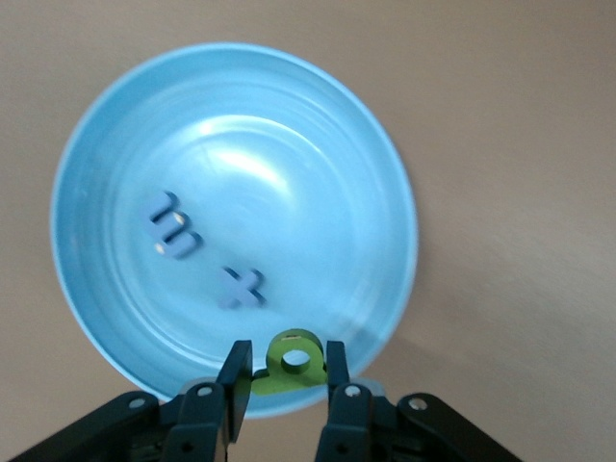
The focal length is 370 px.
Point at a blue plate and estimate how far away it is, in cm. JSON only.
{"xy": [229, 148], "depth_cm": 21.0}
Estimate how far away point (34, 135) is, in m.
0.229
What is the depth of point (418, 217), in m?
0.209
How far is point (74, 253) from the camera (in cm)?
21.1
